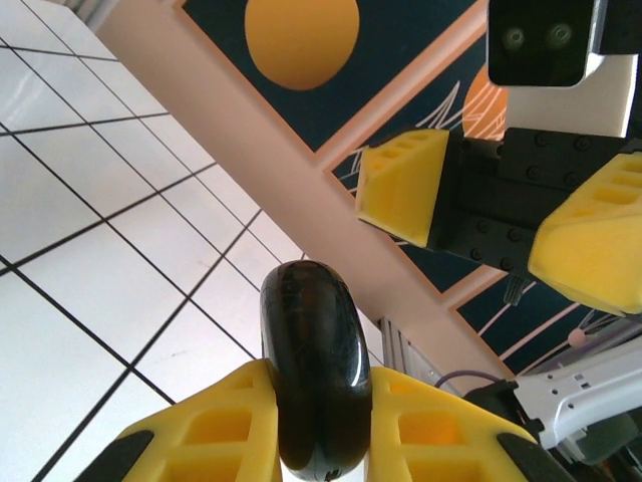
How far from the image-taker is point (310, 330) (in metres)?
0.075

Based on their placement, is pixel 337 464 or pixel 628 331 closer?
pixel 337 464

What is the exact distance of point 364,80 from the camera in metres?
0.629

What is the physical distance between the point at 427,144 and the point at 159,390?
0.244 meters

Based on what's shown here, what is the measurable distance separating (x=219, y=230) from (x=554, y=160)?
1.276 feet

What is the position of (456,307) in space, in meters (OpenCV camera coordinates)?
(0.260, 0.122, 0.748)

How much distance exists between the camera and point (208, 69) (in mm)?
644

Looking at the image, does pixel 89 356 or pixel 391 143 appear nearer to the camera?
pixel 391 143

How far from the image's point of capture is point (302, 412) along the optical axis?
71 millimetres

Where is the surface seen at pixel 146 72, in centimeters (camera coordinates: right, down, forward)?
(-28.5, -28.2, 65.3)

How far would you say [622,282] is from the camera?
0.366 ft

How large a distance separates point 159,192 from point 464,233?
13.72 inches

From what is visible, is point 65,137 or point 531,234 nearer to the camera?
point 531,234

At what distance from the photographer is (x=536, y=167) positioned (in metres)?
0.181

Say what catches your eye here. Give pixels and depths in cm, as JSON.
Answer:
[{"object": "case", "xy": [315, 383], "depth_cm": 7.0}]

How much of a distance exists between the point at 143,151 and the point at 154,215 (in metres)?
0.111

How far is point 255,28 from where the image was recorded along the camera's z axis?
618 mm

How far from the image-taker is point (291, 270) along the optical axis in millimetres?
89
